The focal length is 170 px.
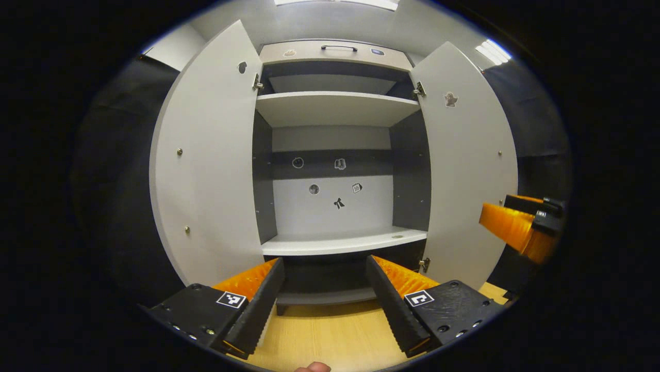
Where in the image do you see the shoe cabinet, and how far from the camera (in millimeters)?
(330,108), 370 millimeters

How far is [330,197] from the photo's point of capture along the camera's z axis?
56.0 centimetres

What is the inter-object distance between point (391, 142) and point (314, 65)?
387 mm

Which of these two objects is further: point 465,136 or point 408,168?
point 408,168

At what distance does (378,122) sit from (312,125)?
221mm

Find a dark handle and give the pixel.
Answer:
(339, 48)

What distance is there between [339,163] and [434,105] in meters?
0.36

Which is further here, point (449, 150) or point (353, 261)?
point (353, 261)

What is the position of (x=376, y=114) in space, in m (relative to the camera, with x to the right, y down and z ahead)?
(0.132, -0.236, 0.408)

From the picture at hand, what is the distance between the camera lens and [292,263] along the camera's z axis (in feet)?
1.85

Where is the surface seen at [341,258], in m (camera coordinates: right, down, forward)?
(0.046, 0.301, 0.572)

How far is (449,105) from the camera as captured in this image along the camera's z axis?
234mm

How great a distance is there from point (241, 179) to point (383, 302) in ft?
0.96

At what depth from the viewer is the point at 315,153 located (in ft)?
1.77

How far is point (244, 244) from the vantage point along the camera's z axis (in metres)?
0.25

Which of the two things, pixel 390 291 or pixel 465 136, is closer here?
pixel 390 291

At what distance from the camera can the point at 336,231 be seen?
1.884 feet

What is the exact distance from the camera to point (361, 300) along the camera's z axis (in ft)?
1.09

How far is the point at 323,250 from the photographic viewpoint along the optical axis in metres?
0.33
